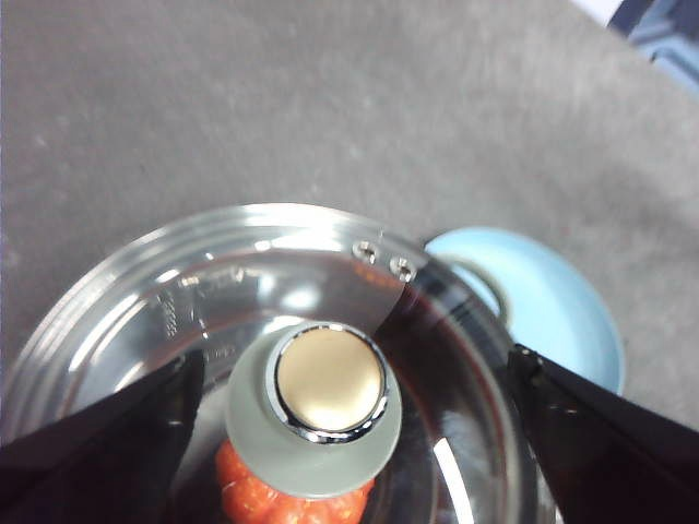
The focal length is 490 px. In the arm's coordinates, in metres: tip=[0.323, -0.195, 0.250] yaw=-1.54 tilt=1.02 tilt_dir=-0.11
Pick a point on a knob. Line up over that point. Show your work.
Knob: pixel (328, 381)
Where the gripper would land: (326, 425)
Error right in the picture ≈ -0.001 m
Error up in the picture ≈ 0.015 m
Picture right, in the arm's axes = (cos(yaw), sin(yaw)) = (cos(-1.54), sin(-1.54)) = (0.031, -1.000)
Picture up, in the arm's axes = (-sin(yaw), cos(yaw)) = (1.000, 0.031)
Move = error right * picture right + error up * picture up = -0.001 * (0.031, -1.000) + 0.015 * (1.000, 0.031) = (0.015, 0.001) m
New position = tip + move = (0.323, -0.195) + (0.015, 0.001) = (0.338, -0.194) m
Distance to move = sqrt(0.015^2 + 0.001^2) = 0.015 m
Already lined up (within 0.02 m)? 0.015 < 0.02, so yes
